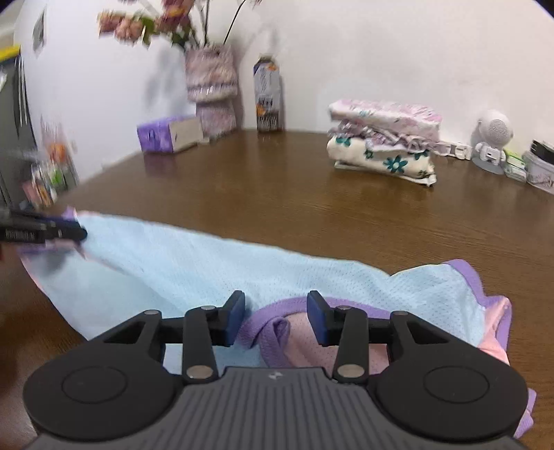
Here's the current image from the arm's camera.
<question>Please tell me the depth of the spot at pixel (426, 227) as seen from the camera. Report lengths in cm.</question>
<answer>I'd estimate 24.7 cm.</answer>
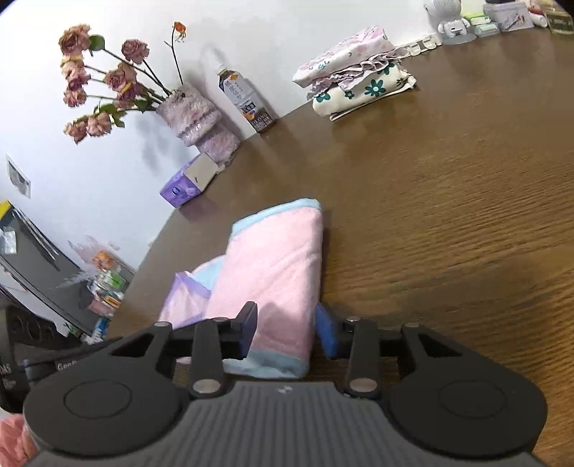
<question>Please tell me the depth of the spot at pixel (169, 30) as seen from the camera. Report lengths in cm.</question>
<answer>I'd estimate 51.1 cm.</answer>
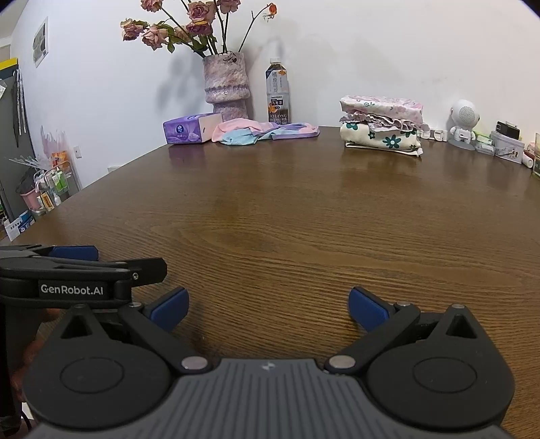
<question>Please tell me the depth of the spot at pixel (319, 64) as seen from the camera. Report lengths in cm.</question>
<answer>I'd estimate 60.9 cm.</answer>
